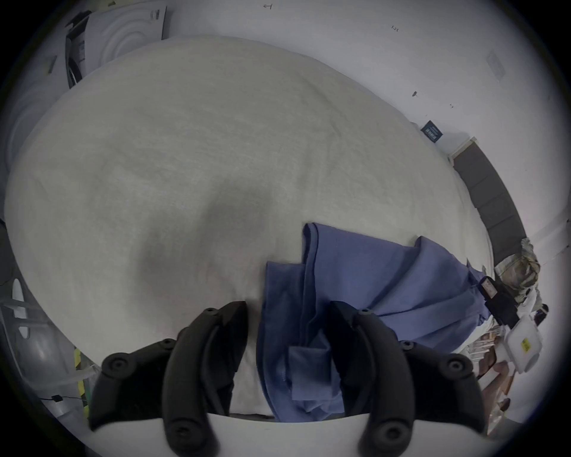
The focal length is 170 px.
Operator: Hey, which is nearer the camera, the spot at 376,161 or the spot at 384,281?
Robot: spot at 384,281
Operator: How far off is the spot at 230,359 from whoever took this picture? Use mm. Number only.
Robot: 74
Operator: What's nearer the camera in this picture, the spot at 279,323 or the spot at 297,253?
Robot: spot at 279,323
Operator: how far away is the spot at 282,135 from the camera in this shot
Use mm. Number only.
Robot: 177
